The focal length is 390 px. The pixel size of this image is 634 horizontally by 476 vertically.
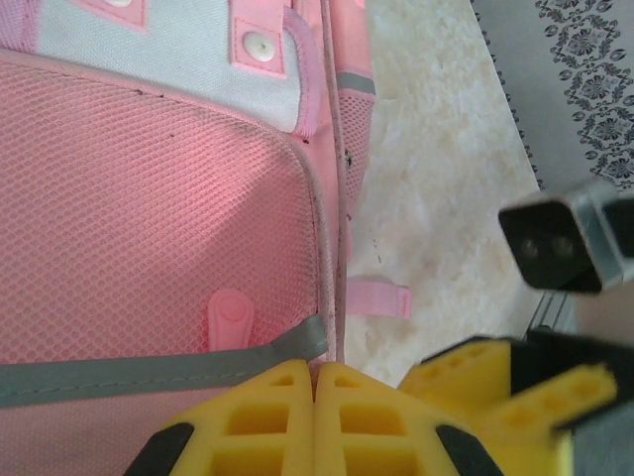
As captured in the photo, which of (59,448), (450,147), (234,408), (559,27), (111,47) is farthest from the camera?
(559,27)

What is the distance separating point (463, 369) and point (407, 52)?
317 mm

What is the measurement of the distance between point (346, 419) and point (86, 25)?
0.134 meters

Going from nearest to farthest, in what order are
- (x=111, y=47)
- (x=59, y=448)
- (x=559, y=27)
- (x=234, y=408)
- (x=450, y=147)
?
(x=234, y=408)
(x=59, y=448)
(x=111, y=47)
(x=450, y=147)
(x=559, y=27)

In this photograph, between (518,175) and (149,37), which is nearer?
(149,37)

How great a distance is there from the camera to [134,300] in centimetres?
10.6

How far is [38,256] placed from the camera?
0.322 feet

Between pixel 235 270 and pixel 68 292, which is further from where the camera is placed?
pixel 235 270

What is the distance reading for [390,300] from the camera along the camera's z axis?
0.323 m

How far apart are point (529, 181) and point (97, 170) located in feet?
1.765

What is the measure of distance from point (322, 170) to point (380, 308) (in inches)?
7.17

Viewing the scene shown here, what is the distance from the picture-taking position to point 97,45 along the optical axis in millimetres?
118

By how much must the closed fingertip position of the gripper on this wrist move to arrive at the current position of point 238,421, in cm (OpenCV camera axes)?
(-1.4, -0.1, -2.3)

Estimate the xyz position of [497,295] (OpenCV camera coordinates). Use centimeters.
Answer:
(20.9, 6.0, 43.3)

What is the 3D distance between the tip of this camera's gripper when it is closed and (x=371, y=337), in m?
0.221

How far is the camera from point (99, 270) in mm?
103

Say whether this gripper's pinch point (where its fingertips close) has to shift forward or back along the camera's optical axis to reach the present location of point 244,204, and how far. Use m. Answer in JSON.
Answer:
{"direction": "forward", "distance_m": 0.038}

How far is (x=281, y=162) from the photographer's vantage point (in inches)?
5.71

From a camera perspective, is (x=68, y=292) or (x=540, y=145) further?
(x=540, y=145)

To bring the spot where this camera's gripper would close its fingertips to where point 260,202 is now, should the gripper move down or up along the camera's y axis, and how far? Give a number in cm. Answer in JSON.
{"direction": "up", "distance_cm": 4.8}

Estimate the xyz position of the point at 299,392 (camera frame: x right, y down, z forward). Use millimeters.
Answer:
(-2, 29, 75)

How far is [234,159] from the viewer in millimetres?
134

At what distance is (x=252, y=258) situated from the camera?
127mm

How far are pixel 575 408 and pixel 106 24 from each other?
18.4 centimetres

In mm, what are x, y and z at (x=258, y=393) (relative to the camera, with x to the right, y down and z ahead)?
(-10, 29, 75)

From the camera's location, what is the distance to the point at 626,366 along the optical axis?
0.123 m

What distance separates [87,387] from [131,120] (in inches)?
2.96
